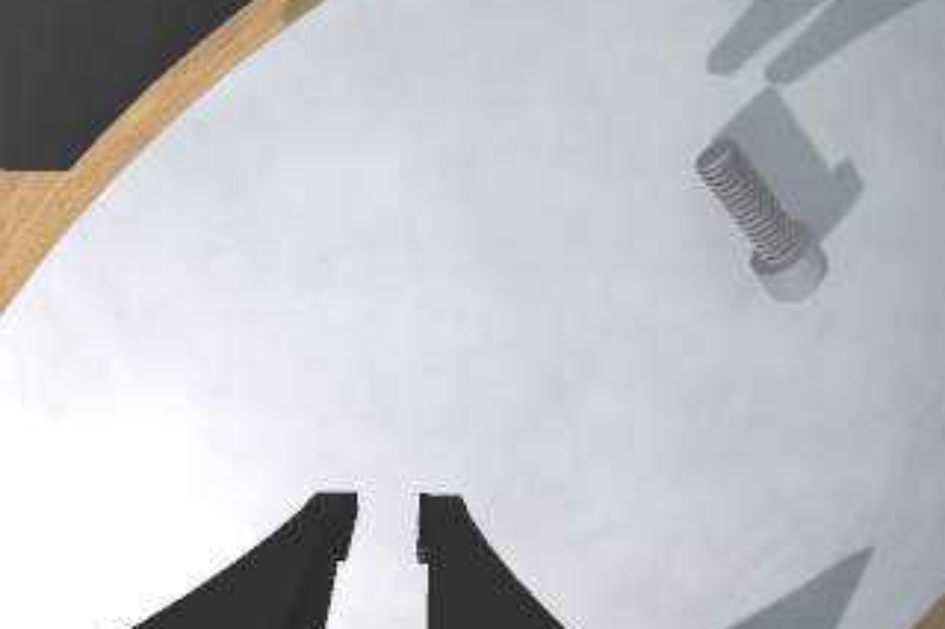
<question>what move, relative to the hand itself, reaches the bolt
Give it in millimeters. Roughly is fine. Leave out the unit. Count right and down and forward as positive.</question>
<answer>(133, -65, 72)</answer>
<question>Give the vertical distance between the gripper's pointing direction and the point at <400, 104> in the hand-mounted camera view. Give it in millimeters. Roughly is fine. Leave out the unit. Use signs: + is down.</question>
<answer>-100</answer>
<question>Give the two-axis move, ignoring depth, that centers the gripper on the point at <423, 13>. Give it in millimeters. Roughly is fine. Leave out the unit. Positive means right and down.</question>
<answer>(6, -135)</answer>
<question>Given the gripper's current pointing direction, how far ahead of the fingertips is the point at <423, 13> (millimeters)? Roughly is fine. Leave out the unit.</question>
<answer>85</answer>
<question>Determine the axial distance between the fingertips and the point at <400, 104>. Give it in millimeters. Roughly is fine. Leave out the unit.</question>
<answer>85</answer>
